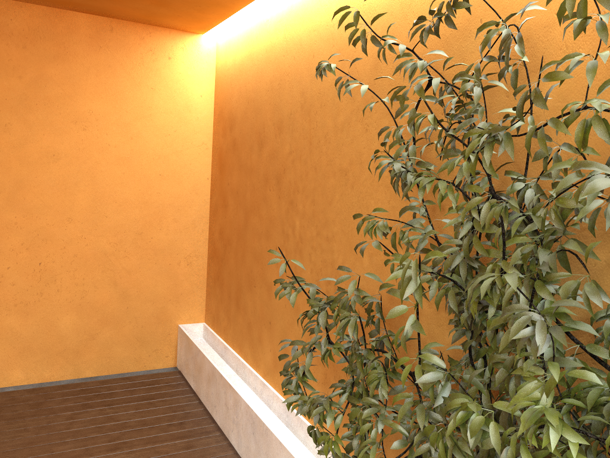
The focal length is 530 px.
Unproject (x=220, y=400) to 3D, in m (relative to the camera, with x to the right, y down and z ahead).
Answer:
(-0.61, 1.23, 3.80)

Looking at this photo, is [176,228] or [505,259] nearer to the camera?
[505,259]

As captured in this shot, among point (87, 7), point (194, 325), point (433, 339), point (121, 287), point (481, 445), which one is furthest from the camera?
point (194, 325)

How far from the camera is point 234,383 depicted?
13.0 feet

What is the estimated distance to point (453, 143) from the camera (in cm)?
169

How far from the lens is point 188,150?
4.69m

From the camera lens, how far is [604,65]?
1540 millimetres

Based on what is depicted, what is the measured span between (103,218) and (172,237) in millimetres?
606

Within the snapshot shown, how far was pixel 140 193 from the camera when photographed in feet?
14.9

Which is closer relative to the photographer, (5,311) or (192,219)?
(5,311)

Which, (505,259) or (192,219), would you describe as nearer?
(505,259)

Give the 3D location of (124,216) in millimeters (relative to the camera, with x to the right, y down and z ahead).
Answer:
(-1540, -104, 4513)

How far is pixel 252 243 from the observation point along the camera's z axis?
3932 millimetres

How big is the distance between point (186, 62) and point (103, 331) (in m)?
2.43

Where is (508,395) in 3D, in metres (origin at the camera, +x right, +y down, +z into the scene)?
(0.61, 0.50, 1.58)

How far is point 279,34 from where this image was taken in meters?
3.53

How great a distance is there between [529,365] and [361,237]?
1.53 m

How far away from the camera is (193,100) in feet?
15.3

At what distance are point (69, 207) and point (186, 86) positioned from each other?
1.42 meters

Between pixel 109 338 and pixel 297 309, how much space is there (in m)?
2.15

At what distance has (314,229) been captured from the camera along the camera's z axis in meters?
3.09

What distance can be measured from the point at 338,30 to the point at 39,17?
8.39ft

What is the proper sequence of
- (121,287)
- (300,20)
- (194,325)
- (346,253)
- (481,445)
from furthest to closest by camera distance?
(194,325) → (121,287) → (300,20) → (346,253) → (481,445)
